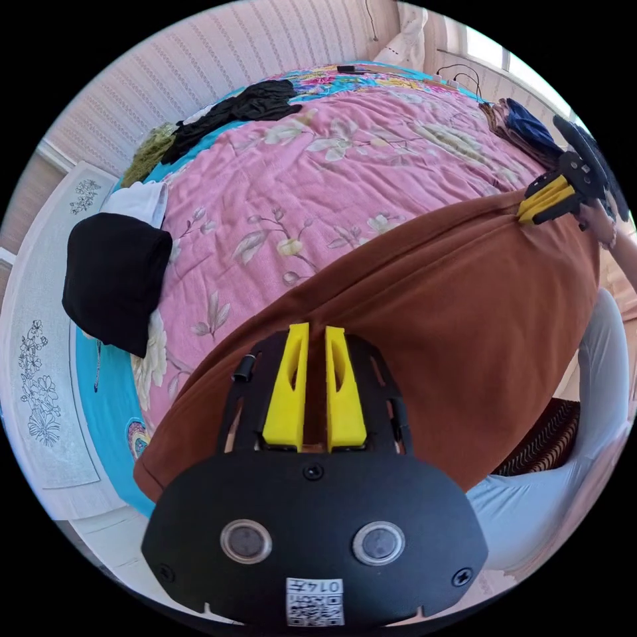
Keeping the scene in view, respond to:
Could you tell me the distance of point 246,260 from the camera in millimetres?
208

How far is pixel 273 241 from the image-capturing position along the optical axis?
0.206m

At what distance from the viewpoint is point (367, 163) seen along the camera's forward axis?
0.723ft

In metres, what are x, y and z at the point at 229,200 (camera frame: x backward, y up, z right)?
(-0.235, 0.196, -0.147)

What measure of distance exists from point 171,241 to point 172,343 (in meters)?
0.161

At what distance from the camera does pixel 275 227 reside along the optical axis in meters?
0.210

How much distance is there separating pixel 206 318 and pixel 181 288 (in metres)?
0.078

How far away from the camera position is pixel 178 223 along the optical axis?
25.0 centimetres

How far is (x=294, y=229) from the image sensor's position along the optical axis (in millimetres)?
206

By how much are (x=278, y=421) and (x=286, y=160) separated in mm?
360

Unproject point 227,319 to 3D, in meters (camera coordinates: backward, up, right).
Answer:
(-0.198, 0.006, -0.109)

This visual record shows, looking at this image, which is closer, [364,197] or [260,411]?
[260,411]

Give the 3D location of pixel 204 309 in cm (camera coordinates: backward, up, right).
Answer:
(-20.6, 1.9, -14.8)

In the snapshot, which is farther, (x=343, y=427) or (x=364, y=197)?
(x=364, y=197)

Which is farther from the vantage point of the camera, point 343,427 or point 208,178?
point 208,178

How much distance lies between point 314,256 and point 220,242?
0.140 metres

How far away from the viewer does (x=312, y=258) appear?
19.5cm

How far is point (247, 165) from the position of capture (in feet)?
0.813

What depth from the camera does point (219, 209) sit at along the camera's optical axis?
23.6 cm

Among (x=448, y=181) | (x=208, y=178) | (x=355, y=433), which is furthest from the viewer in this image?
(x=208, y=178)

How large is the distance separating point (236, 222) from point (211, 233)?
45 mm

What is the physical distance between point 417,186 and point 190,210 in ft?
1.246

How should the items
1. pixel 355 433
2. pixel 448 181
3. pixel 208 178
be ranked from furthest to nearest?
1. pixel 208 178
2. pixel 448 181
3. pixel 355 433
